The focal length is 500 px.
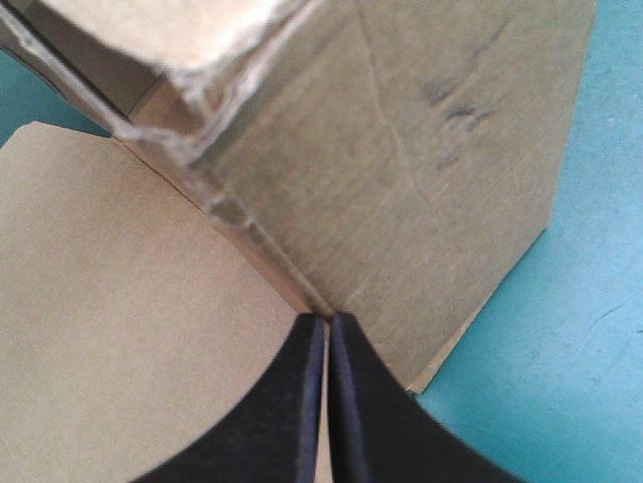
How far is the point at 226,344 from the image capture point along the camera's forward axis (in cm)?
25.9

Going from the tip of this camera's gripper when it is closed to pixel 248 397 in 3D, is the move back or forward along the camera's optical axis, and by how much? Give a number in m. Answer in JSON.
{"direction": "back", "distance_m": 0.041}

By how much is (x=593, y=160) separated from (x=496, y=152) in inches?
4.69

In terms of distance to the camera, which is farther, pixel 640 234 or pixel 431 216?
pixel 640 234

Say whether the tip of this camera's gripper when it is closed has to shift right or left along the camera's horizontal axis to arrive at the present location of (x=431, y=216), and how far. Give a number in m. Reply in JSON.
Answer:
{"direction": "right", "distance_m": 0.028}

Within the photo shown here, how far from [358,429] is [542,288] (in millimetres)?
168

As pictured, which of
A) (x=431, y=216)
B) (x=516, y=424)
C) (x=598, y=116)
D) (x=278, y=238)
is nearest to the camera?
(x=278, y=238)

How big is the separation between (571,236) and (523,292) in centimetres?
3.2

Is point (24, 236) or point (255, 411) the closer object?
point (255, 411)

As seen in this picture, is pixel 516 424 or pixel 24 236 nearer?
pixel 516 424

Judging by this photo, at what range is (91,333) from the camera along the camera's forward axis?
0.963 feet

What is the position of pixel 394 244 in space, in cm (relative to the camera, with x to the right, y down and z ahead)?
(1.8, 0.6, 12.3)

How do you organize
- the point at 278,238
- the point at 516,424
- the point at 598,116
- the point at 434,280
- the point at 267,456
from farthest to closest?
the point at 598,116
the point at 516,424
the point at 434,280
the point at 278,238
the point at 267,456

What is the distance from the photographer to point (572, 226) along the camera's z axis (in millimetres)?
219

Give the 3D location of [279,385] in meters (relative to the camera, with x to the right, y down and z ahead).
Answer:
(-0.007, 0.029, 0.085)

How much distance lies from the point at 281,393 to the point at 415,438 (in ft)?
0.077

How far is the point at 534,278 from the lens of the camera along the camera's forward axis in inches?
8.54

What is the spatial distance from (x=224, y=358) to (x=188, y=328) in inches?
1.15

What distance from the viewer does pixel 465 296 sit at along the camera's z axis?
0.636 ft

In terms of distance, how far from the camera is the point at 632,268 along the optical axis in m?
0.205

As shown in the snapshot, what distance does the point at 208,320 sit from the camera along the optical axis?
268mm

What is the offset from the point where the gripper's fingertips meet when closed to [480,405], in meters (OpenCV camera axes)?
(0.066, 0.046, 0.086)

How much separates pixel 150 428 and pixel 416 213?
20.8 cm

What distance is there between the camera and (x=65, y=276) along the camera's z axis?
31.7 cm

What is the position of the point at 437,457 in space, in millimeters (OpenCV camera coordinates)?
(15, 31, 65)

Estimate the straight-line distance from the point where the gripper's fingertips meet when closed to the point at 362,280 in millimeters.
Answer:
19

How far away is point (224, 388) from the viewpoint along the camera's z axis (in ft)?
0.824
